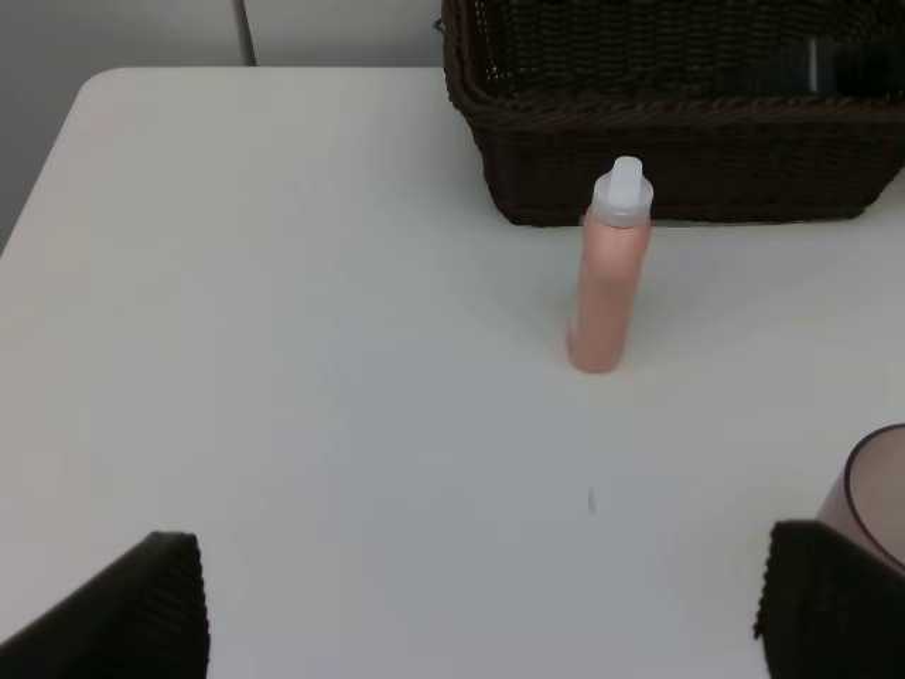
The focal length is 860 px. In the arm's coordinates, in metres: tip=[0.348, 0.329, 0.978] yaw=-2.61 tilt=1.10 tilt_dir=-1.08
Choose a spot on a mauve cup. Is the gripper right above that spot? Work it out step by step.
Mauve cup: pixel (863, 508)
Going straight down, the gripper lands: below the image
Offset right in the image ≈ 0.161 m
Offset up in the image ≈ 0.102 m
Image right, in the arm's axes = (cos(yaw), sin(yaw)) = (cos(-2.61), sin(-2.61)) = (-0.862, -0.507)
Image up, in the arm's axes = (-sin(yaw), cos(yaw)) = (0.507, -0.862)
Move = offset right × image right + offset up × image up = 0.161 × (-0.862, -0.507) + 0.102 × (0.507, -0.862) = (-0.087, -0.170) m
New position = tip + move = (0.348, 0.329) + (-0.087, -0.170) = (0.261, 0.159) m
Distance to move = √((-0.087)² + (-0.170)²) = 0.191 m
Lined up (within 0.02 m)? 0.191 ≥ 0.02, so no
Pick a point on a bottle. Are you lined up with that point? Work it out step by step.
Bottle: pixel (617, 219)
Going straight down, the gripper lands: below the image
Offset right in the image ≈ 0.083 m
Offset up in the image ≈ 0.238 m
Image right, in the arm's axes = (cos(yaw), sin(yaw)) = (cos(-2.61), sin(-2.61)) = (-0.862, -0.507)
Image up, in the arm's axes = (-sin(yaw), cos(yaw)) = (0.507, -0.862)
Move = offset right × image right + offset up × image up = 0.083 × (-0.862, -0.507) + 0.238 × (0.507, -0.862) = (0.049, -0.247) m
New position = tip + move = (0.348, 0.329) + (0.049, -0.247) = (0.397, 0.082) m
Distance to move = √(0.049² + (-0.247)²) = 0.252 m
Lined up (within 0.02 m)? 0.252 ≥ 0.02, so no
